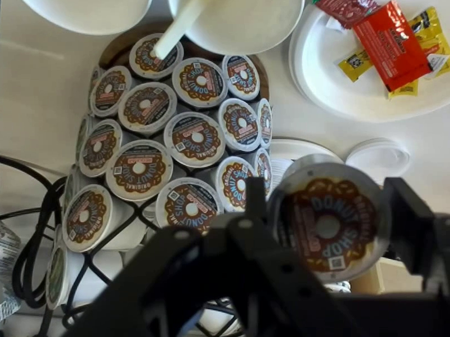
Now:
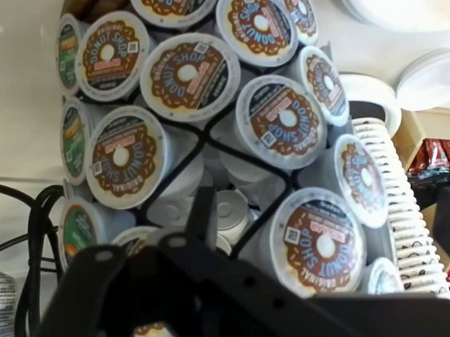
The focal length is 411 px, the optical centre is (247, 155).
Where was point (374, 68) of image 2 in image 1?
[329, 142]
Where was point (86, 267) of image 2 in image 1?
on the gripper
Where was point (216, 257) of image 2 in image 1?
on the gripper
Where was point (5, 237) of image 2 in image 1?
[22, 208]
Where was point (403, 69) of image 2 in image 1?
[351, 147]
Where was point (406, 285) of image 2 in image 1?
hidden
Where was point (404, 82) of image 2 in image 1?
[350, 157]
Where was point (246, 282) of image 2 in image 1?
on the gripper
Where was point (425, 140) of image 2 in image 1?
hidden
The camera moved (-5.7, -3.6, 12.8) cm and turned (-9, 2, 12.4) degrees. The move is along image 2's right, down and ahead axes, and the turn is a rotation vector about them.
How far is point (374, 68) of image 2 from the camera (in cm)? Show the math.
In image 1: (329, 142)
Lens distortion: small
With the camera's turn undone = (329, 142) rotated by (9, -2, -12.4) degrees = (304, 61)
Disparity in x = 304 - 374 = -70 px
Pixels from centre = 304 - 247 = 57 px
Depth = (focal length * move right - pixels from centre * move ahead) / disparity = (411 * (-5.7) - 57 * 12.8) / (-70) = (-2342.7 - 729.6) / (-70) = -3072.3 / (-70) = 43.9 cm
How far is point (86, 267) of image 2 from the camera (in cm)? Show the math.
In image 1: it moves with the camera, so can't triangulate
Estimated depth ~ 10.2 cm
